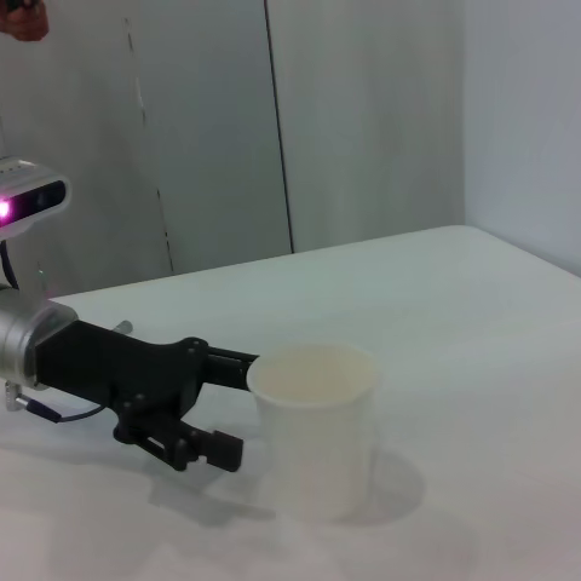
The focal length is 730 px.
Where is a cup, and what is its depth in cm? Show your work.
Position in the image: (312, 390)
Opposite edges: (314, 345), (314, 519)
Apparent size = 519 - 345 = 174 px
True size ≈ 9.9 cm
Depth = focal length × true size / apparent size = 730 × 9.9 / 174 = 41.5 cm
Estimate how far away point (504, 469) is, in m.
0.45
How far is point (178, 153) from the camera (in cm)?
168.5
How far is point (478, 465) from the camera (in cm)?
45.5
